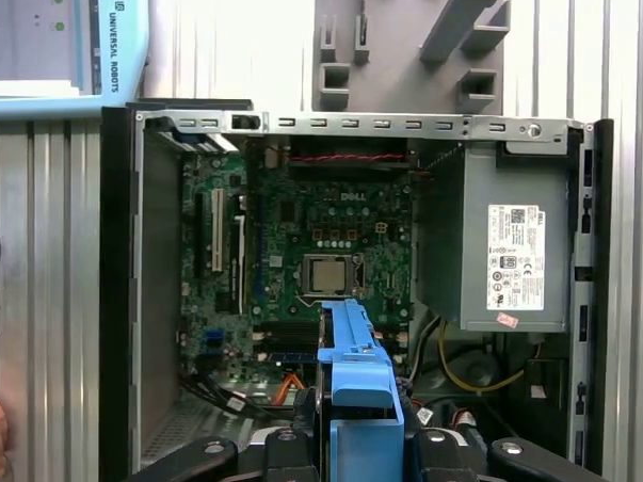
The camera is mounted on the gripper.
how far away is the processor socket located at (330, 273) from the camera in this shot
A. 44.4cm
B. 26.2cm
A.
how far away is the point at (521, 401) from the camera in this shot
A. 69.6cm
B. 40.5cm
B.
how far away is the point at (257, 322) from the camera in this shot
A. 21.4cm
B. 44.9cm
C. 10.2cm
B.
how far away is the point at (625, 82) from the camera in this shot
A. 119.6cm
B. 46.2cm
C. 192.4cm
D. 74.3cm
B.
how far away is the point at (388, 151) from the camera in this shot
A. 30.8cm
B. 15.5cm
A.
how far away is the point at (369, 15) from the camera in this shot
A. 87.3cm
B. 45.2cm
B.
